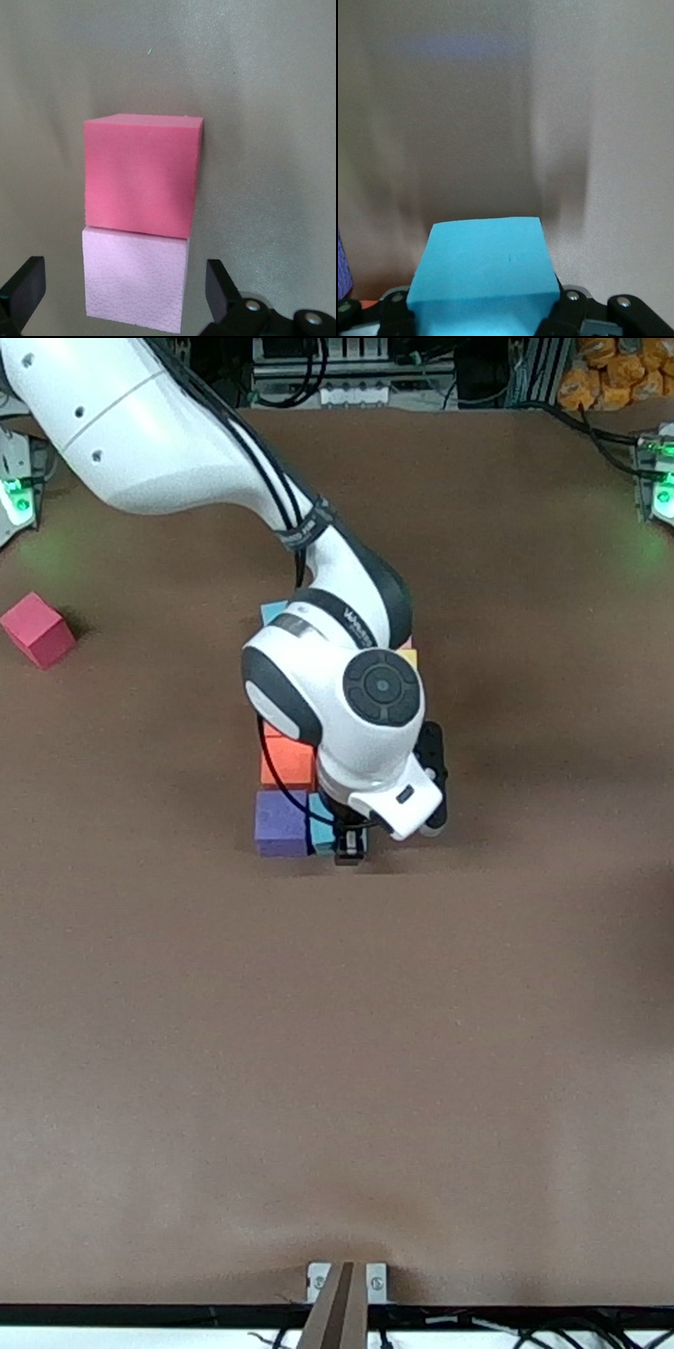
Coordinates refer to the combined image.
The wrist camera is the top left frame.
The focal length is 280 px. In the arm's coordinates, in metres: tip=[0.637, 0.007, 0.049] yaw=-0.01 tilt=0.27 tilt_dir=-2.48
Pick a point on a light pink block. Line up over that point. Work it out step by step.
Light pink block: pixel (136, 280)
Spot straight below the gripper: (126, 272)
Error right in the image ≈ 0.007 m
Error up in the image ≈ 0.000 m
Image right, in the arm's axes = (cos(yaw), sin(yaw)) = (cos(-0.01), sin(-0.01)) = (1.000, -0.010)
Image up, in the arm's axes = (-sin(yaw), cos(yaw)) = (0.010, 1.000)
Move = error right × image right + error up × image up = 0.007 × (1.000, -0.010) + 0.000 × (0.010, 1.000) = (0.007, 0.000) m
Goal = tip + move = (0.637, 0.007) + (0.007, 0.000) = (0.644, 0.007) m
Distance to move = √(0.007² + 0.000²) = 0.007 m
Lined up before moving (within 0.02 m)? 0.007 < 0.02, so yes
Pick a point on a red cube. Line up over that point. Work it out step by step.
Red cube: pixel (143, 172)
Spot straight below the gripper: (126, 272)
Error right in the image ≈ 0.012 m
Error up in the image ≈ 0.064 m
Image right, in the arm's axes = (cos(yaw), sin(yaw)) = (cos(-0.01), sin(-0.01)) = (1.000, -0.010)
Image up, in the arm's axes = (-sin(yaw), cos(yaw)) = (0.010, 1.000)
Move = error right × image right + error up × image up = 0.012 × (1.000, -0.010) + 0.064 × (0.010, 1.000) = (0.013, 0.064) m
Goal = tip + move = (0.637, 0.007) + (0.013, 0.064) = (0.650, 0.071) m
Distance to move = √(0.013² + 0.064²) = 0.065 m
Lined up before moving (within 0.02 m)? 0.065 ≥ 0.02, so no
